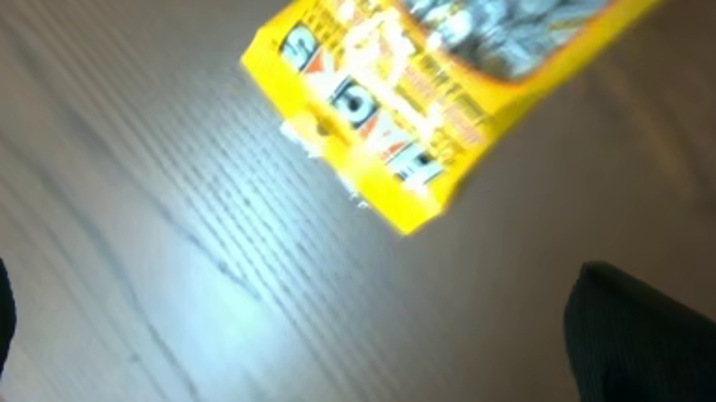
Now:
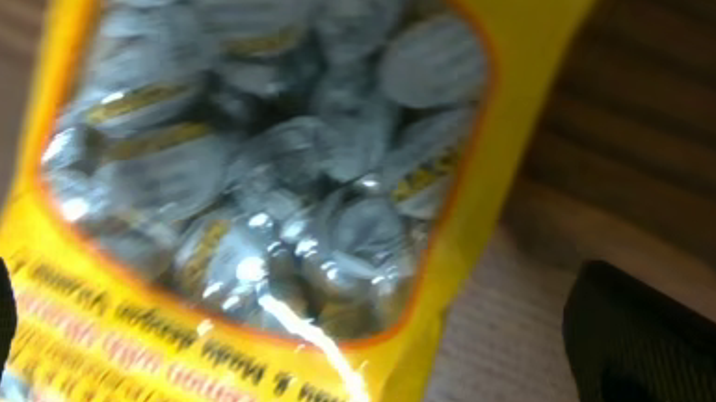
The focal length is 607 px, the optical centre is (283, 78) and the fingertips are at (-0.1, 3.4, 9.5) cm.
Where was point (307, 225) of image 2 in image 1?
[501, 23]
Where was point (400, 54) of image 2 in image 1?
out of view
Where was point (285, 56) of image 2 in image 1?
out of view
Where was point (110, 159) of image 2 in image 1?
out of view
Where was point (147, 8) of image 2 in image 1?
out of view
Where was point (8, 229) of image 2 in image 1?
out of view
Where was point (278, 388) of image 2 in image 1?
[450, 90]
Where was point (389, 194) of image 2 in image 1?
[549, 24]
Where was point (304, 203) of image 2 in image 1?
[506, 11]
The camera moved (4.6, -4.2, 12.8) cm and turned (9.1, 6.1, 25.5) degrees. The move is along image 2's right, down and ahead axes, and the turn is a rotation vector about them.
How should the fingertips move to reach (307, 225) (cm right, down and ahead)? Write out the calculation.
Match in image 1: (501, 23)
Lens distortion: small
Corrected for the turn = (501, 23) rotated by (-9.1, -6.1, -25.5) degrees = (408, 46)
Parallax in y = 46 - 225 = -179 px
Pixels from centre = 46 - 78 = -32 px
Depth = (focal length × move down - pixels from centre × move ahead) / parallax = (607 × (-4.2) - (-32) × 12.8) / (-179) = (-2549.4 - (-409.6)) / (-179) = -2139.8 / (-179) = 12.0 cm
Right of the camera = (x - centre x) × depth / focal length = (307 - 283) × 12.0 / 607 = 0.5 cm
Down from the camera = (y - centre y) × depth / focal length = (225 - 78) × 12.0 / 607 = 2.9 cm
From the fingertips = (right, down, depth) - fingertips = (0.5, 2.9, 12.0) - (-0.1, 3.4, 9.5) = (0.6, -0.5, 2.5) cm
Between the fingers? no
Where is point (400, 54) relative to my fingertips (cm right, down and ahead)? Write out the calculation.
Match in image 1: out of view, so can't triangulate
Estimated depth ≈ 11.4 cm
Right of the camera = (x - centre x) × depth / focal length = (400 - 283) × 11.4 / 607 = 2.2 cm
Down from the camera = (y - centre y) × depth / focal length = (54 - 78) × 11.4 / 607 = -0.5 cm
From the fingertips = (right, down, depth) - fingertips = (2.2, -0.5, 11.4) - (-0.1, 3.4, 9.5) = (2.3, -3.9, 1.9) cm
Between the fingers? no
